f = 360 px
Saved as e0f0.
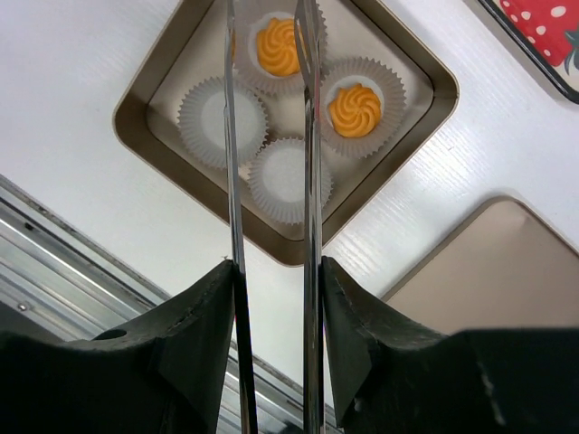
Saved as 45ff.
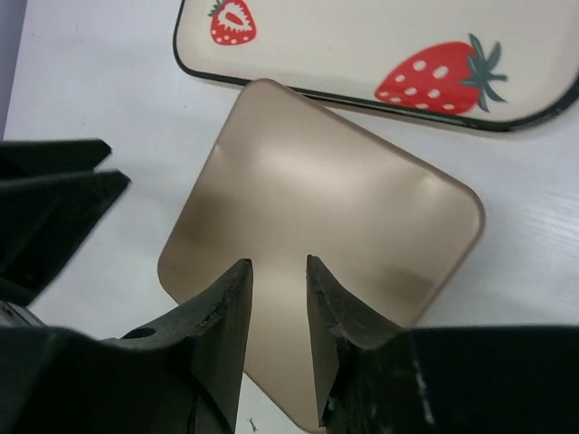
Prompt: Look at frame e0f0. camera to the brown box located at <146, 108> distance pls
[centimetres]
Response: 30.3cm.

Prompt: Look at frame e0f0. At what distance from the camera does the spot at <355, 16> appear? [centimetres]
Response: 27.0cm.

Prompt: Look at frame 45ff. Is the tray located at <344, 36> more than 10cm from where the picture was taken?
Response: Yes.

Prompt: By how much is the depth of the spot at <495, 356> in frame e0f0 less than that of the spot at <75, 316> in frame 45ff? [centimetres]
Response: 43.5cm.

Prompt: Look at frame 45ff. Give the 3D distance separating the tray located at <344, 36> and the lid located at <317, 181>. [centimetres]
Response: 14.3cm.

